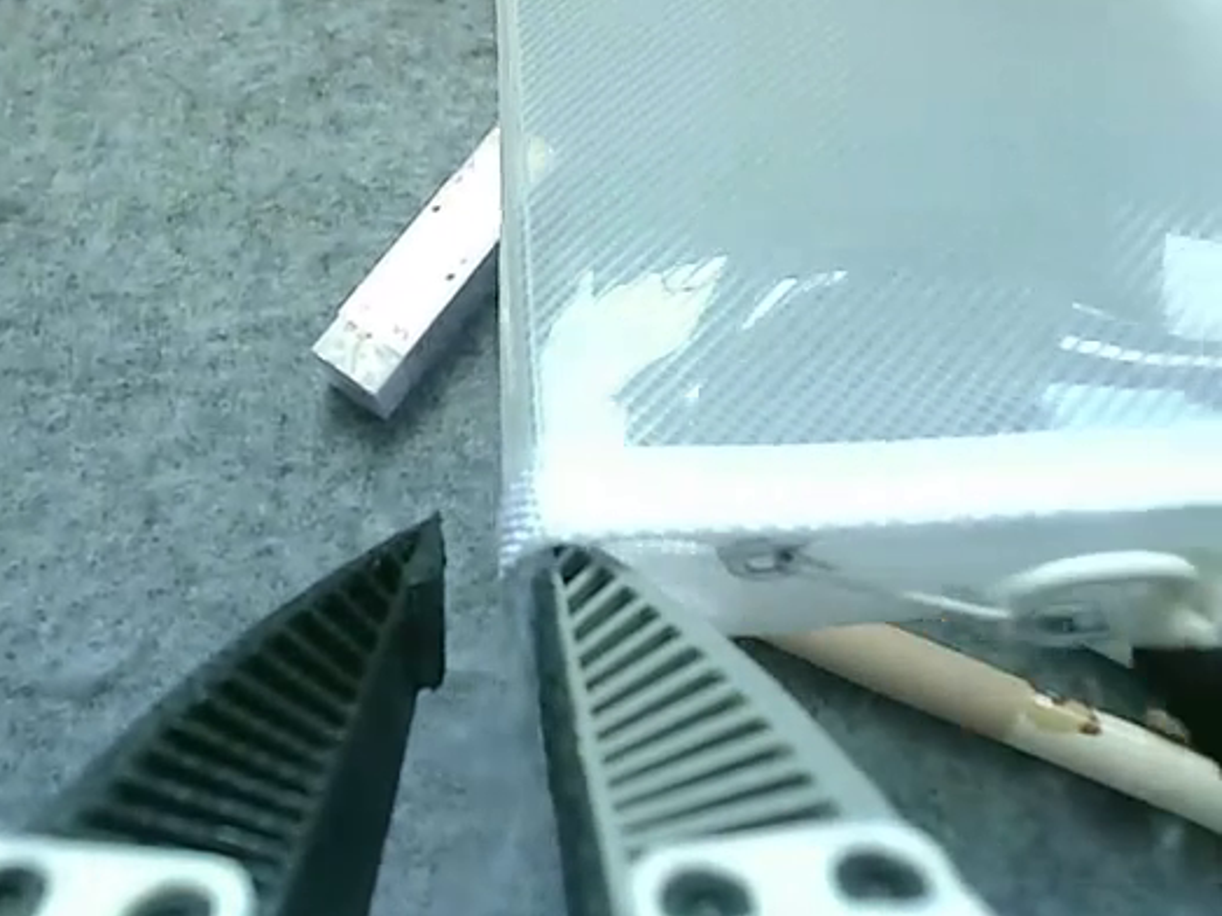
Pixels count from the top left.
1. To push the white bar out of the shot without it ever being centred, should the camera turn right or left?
right
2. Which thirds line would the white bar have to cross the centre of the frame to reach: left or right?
right
